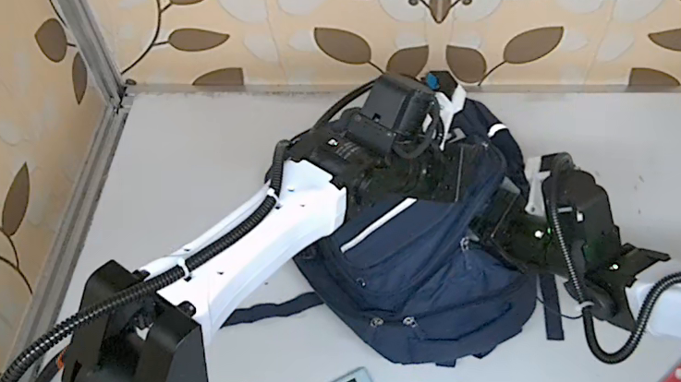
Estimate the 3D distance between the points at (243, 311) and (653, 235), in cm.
62.0
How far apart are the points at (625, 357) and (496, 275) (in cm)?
26.6
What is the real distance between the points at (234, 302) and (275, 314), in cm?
45.3
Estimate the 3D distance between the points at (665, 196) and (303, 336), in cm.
60.6
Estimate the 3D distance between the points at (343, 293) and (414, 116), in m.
0.353
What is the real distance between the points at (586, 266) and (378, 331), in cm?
28.0
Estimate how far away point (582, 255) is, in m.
0.702
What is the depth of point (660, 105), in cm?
122.5
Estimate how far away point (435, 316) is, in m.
0.839
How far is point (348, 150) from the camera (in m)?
0.618
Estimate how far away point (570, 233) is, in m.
0.712
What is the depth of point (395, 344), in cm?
86.0
